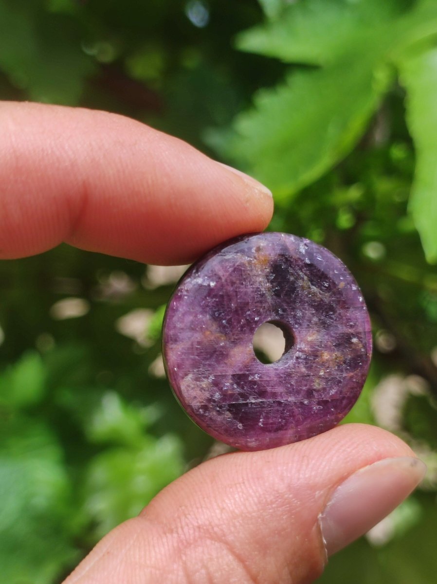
1. How far back from the lens is the purple stone donut @ (233, 326)?
A. 11.1 cm
B. 21.0 cm
A
2. Where along the depth axis is the surface at (249, 8), counting from the camera?
A. 15.4 cm
B. 30.1 cm
A
3. How far from the camera would you say the surface at (29, 485) is?
A. 14.1 cm
B. 9.2 cm
A
4. Please estimate how far the purple stone donut @ (233, 326) lies from the surface at (29, 485).
A. 10.4 cm
B. 1.5 cm
C. 2.9 cm
D. 5.4 cm
D
5. Can you measure the surface at (249, 8) to the surface at (199, 337)?
A. 7.5 cm
B. 2.5 cm
C. 4.3 cm
A
6. Is the surface at (199, 337) more remote from the camera than the surface at (140, 489)?
A. Yes
B. No
B
